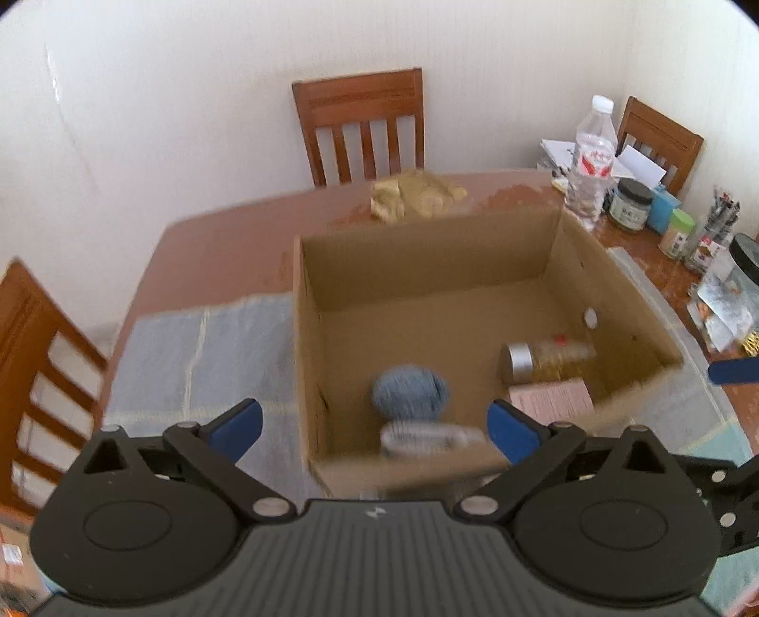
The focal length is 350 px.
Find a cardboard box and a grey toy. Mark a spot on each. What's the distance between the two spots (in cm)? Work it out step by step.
Cardboard box: at (433, 294), depth ≈ 40.0 cm
Grey toy: at (407, 393), depth ≈ 25.3 cm
Offset in the image plane ≈ 9.3 cm
Depth offset = 40.0 - 25.3 = 14.7 cm
Total distance = sqrt(offset in the image plane^2 + depth offset^2) = sqrt(9.3^2 + 14.7^2) = 17.4 cm
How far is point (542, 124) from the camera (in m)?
1.050
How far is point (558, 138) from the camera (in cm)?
109.6
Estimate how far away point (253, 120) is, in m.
0.905
